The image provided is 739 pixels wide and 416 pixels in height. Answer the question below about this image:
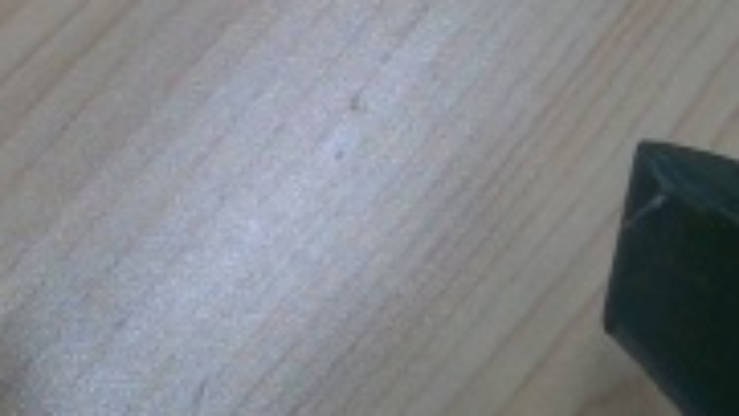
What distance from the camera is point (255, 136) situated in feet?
0.440

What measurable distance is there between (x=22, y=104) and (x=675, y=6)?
0.107 metres

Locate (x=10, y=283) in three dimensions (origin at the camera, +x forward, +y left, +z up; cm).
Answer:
(11.8, 5.1, -1.1)

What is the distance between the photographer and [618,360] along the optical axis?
0.416 ft

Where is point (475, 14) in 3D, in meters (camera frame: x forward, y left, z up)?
(0.150, -0.016, 0.032)

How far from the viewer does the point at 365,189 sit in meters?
0.133

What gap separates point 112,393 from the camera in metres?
0.114

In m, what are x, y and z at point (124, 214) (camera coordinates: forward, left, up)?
(0.125, 0.036, -0.001)

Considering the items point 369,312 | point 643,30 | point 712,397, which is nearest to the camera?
point 712,397

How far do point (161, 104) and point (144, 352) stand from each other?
0.040 m

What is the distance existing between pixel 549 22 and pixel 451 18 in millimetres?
16

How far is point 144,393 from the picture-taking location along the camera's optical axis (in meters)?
0.115

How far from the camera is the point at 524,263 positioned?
13.1 centimetres

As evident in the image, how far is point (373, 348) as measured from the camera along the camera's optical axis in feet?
0.401

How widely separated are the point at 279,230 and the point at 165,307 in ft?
0.066

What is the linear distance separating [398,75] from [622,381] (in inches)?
2.17

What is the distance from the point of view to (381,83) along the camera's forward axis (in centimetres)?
14.1

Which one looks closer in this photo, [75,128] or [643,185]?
[643,185]

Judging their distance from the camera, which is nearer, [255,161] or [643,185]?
[643,185]

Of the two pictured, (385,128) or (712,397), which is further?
(385,128)

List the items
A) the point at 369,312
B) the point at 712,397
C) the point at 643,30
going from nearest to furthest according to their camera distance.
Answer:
the point at 712,397 < the point at 369,312 < the point at 643,30

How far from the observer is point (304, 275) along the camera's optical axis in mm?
125
